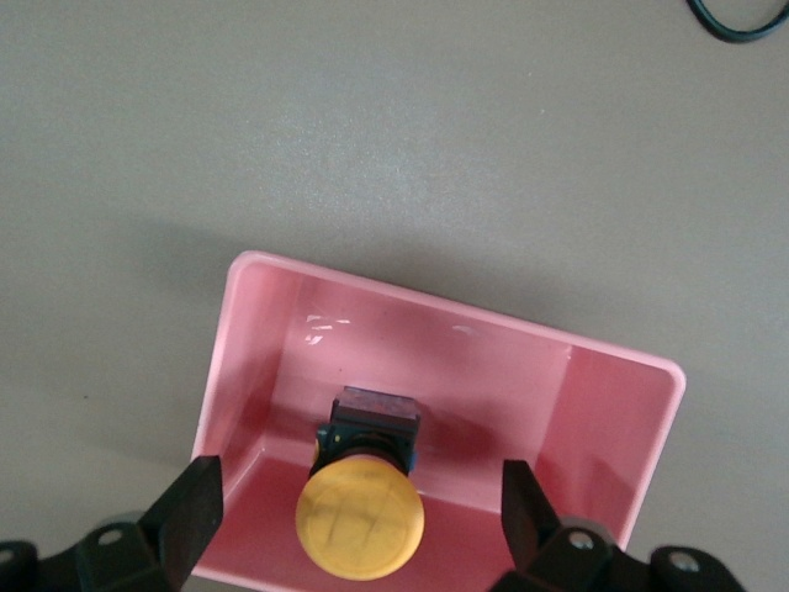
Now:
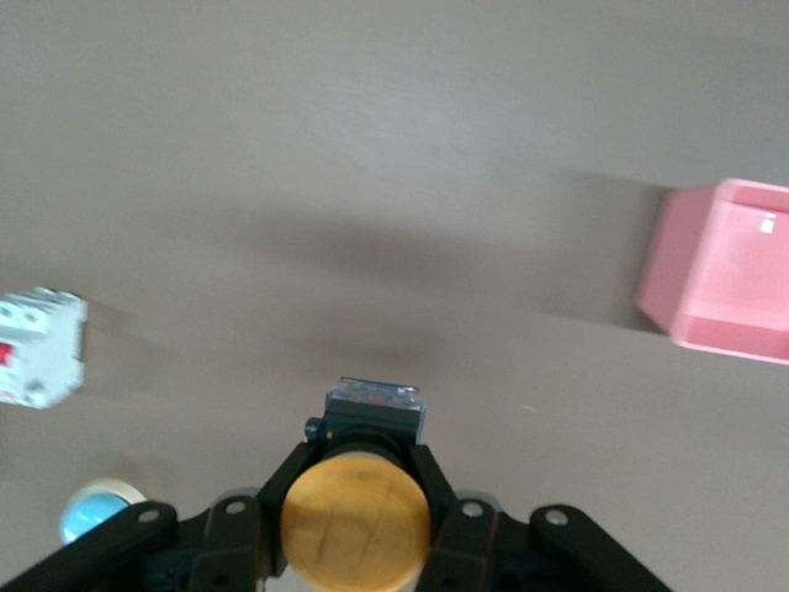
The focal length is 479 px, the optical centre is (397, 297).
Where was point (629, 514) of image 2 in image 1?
out of view
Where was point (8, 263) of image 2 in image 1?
out of view
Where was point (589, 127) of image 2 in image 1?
[156, 149]
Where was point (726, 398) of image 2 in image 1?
out of view
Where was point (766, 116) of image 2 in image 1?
[453, 159]
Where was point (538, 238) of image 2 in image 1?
[79, 324]
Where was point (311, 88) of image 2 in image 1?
out of view
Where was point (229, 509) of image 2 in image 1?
on the gripper
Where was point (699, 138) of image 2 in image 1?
[343, 184]
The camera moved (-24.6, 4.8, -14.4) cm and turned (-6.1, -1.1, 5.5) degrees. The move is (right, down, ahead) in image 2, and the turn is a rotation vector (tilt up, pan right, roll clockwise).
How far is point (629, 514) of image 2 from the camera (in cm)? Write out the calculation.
In image 1: out of view, so can't triangulate
Depth ≈ 42.0 cm
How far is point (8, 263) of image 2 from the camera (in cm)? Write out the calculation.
In image 1: out of view, so can't triangulate
Depth ≈ 36.2 cm
